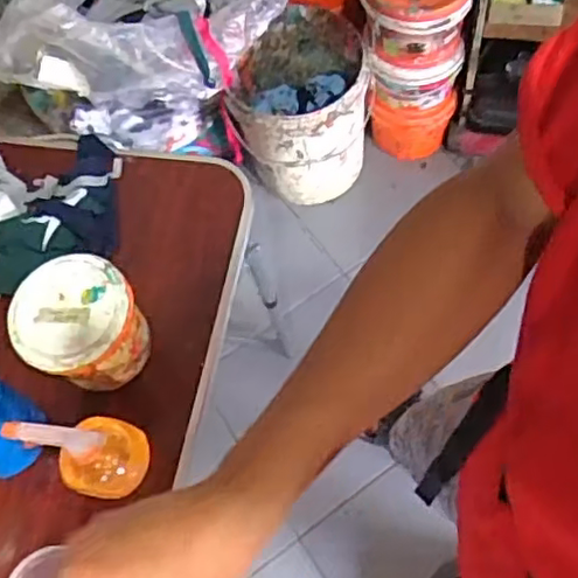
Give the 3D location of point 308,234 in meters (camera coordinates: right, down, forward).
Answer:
(0.045, -0.125, 1.614)

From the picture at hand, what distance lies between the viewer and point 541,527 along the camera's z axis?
408mm

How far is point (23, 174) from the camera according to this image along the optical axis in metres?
1.013

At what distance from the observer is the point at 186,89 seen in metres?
1.365

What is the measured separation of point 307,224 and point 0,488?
3.030 feet

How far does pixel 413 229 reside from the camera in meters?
0.443

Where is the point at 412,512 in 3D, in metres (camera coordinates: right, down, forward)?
(0.226, 0.402, 1.333)

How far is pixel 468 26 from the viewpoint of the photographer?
1376 mm

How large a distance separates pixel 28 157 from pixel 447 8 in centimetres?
78.9

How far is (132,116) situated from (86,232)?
677mm

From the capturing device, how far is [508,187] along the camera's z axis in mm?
418

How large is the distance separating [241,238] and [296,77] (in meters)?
0.754

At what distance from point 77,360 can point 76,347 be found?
14 millimetres

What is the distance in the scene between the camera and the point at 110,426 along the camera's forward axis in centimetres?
80.1

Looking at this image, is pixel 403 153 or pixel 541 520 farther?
pixel 403 153

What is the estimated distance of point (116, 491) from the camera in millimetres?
792

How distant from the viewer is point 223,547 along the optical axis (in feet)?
1.251

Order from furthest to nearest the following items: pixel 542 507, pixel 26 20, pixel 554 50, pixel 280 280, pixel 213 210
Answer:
pixel 280 280 > pixel 26 20 > pixel 213 210 > pixel 542 507 > pixel 554 50

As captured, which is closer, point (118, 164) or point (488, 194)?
point (488, 194)

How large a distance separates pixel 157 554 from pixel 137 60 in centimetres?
109.1

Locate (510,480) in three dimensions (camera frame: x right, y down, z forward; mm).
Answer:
(135, 115, 441)

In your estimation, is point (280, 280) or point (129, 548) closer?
point (129, 548)

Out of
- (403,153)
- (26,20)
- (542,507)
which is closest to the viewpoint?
(542,507)
